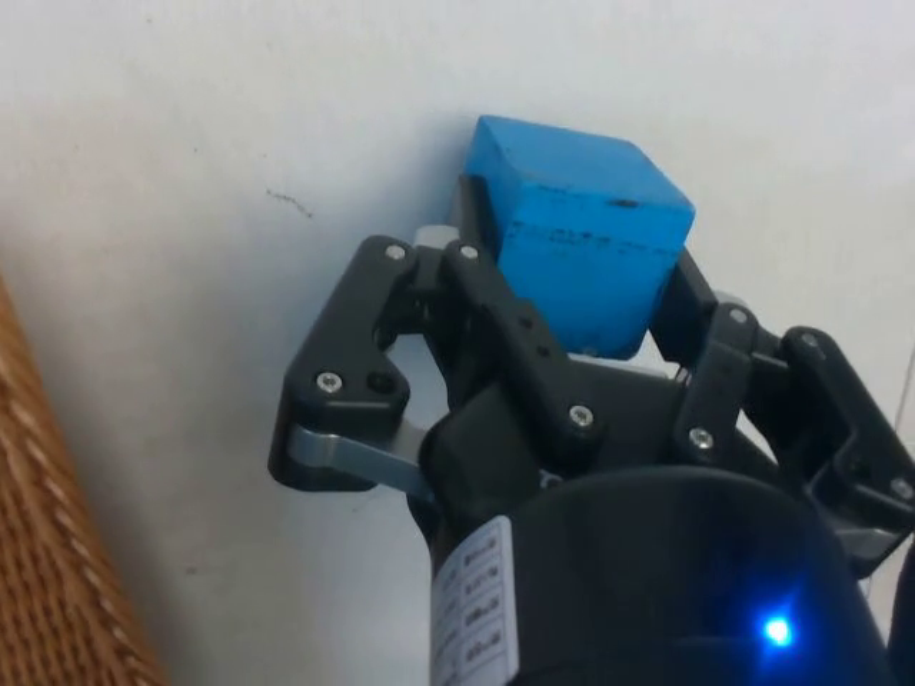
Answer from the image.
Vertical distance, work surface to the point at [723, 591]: 7.8 inches.
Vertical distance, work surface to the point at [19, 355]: 2.6 inches.
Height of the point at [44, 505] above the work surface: 2.6 inches.
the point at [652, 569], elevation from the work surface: 7.6 inches.
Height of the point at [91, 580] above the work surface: 2.5 inches.
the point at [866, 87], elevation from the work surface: 0.0 inches.
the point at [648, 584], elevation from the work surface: 7.7 inches.
